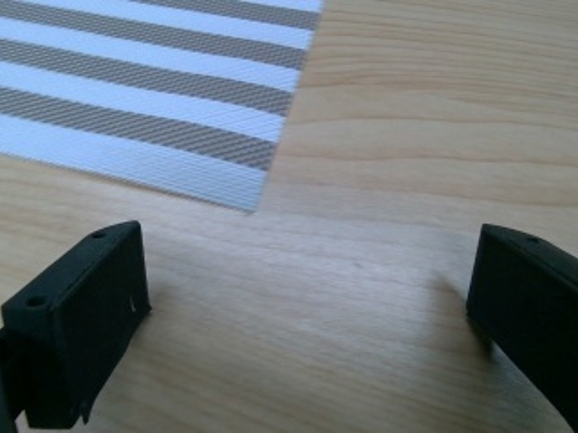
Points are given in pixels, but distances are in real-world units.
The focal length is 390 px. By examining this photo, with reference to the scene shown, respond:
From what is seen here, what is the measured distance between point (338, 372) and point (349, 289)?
0.02 m

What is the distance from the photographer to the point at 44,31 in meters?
0.15

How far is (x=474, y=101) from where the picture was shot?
0.452ft

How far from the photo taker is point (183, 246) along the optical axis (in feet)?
0.35

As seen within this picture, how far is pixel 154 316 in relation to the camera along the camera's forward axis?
98 millimetres

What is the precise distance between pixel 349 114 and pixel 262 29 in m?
0.05

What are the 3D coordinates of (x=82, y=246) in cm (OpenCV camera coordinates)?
(-3.9, 0.6, 7.3)

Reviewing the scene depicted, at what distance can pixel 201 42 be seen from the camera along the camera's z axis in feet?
0.48

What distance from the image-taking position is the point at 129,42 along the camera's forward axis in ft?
0.48

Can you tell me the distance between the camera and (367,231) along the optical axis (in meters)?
0.11

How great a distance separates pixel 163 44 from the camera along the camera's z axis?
146 millimetres

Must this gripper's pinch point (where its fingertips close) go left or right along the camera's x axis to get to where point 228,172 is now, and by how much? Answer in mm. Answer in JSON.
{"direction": "left", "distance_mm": 22}

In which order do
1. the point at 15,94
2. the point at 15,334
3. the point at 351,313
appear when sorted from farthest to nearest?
the point at 15,94 > the point at 351,313 > the point at 15,334

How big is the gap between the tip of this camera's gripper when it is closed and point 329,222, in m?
0.009

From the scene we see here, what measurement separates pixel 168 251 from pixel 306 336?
1.71 inches

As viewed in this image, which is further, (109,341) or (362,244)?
(362,244)

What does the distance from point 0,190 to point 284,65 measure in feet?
0.33

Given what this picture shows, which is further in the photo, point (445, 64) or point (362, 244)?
point (445, 64)

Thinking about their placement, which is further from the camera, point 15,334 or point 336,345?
point 336,345

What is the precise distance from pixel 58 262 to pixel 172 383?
0.04 metres

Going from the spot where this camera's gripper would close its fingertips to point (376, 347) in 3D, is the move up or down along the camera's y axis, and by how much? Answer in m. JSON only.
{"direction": "down", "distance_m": 0.026}

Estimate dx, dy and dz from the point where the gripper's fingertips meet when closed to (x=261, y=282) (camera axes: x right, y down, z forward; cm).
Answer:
(-1.1, 1.1, -0.9)

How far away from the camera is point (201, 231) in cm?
11.0

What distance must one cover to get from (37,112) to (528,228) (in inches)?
6.26

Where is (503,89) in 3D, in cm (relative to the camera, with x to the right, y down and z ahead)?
(7.6, -4.5, 14.1)

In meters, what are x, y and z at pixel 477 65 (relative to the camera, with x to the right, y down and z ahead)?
(0.069, -0.055, 0.147)

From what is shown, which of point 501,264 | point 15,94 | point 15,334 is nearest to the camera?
point 15,334
